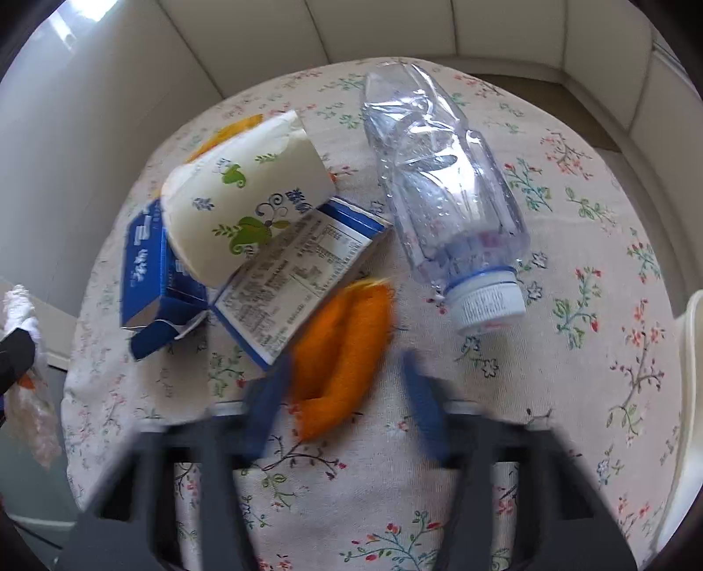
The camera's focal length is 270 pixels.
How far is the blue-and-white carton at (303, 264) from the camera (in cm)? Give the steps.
Real size ≈ 9.7 cm
Edge pixels: (234, 337), (360, 207)
Size in pixels = √((360 − 234)² + (337 − 207)²) = 181 px
Distance from the camera = focal length × real size / size in pixels = 270 × 9.7 / 181 = 14.5 cm
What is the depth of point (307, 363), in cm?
11.4
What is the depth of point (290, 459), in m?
0.117
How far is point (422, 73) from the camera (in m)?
0.131
